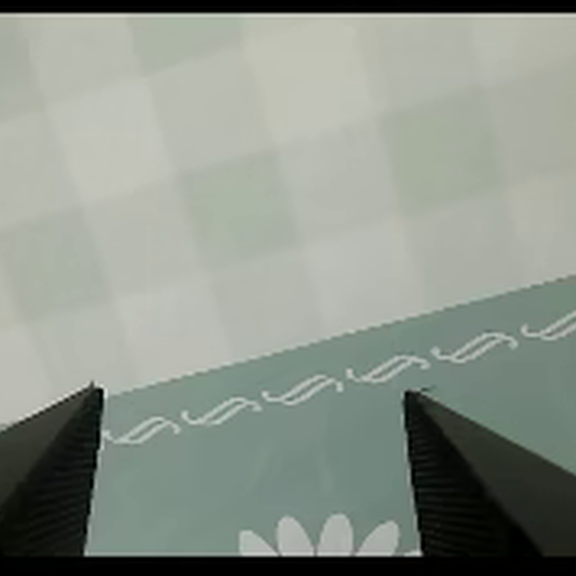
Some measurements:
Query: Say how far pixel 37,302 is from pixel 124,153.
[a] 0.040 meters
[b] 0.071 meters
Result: b
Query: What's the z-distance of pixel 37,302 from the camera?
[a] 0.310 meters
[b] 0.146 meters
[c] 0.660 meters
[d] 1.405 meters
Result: a
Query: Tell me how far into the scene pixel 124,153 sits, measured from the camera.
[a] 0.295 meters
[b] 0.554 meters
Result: a
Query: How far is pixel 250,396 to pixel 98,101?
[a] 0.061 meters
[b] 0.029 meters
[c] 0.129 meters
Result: c
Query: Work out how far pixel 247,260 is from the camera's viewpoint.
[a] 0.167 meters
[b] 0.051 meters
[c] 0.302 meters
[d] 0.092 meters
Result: c
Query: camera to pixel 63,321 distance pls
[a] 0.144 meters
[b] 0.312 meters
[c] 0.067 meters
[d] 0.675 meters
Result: b
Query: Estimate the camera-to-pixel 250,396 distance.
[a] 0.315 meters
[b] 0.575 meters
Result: a
